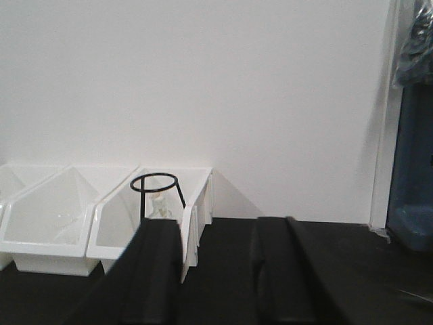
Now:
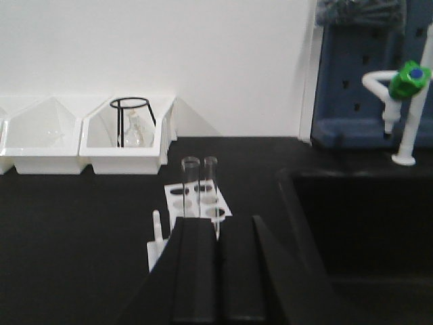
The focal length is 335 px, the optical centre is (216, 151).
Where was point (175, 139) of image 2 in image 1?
[210, 222]
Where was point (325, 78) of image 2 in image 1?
[406, 153]
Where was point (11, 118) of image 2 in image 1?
[16, 200]
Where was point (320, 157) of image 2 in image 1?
[406, 263]
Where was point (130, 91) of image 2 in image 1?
[160, 160]
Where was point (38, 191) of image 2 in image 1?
[33, 303]
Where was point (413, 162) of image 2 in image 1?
out of view
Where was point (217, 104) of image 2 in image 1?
[262, 180]
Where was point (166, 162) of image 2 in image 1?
[195, 263]
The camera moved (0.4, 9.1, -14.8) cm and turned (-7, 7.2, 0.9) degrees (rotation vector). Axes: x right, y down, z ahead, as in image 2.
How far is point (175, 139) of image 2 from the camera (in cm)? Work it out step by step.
Match in image 1: (210, 222)
Lens distortion: small
With the camera's turn undone = (210, 222) rotated by (7, -7.2, -0.9) degrees = (169, 181)
Parallax in y = 181 - 139 = 42 px
Pixels from centre = 181 - 151 = 30 px
Depth = (focal length * move down - pixels from centre * move ahead) / parallax = (335 * 9.1 - 30 * (-14.8)) / 42 = (3048.5 - (-444)) / 42 = 3492.5 / 42 = 83.2 cm
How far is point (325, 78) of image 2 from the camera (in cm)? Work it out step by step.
Match in image 1: (406, 153)
Lens distortion: small
With the camera's turn undone = (406, 153) rotated by (7, -7.2, -0.9) degrees = (355, 110)
Parallax in y = 110 - 78 = 32 px
Pixels from centre = 110 - 151 = -41 px
Depth = (focal length * move down - pixels from centre * move ahead) / parallax = (335 * 9.1 - (-41) * (-14.8)) / 32 = (3048.5 - 606.8) / 32 = 2441.7 / 32 = 76.3 cm
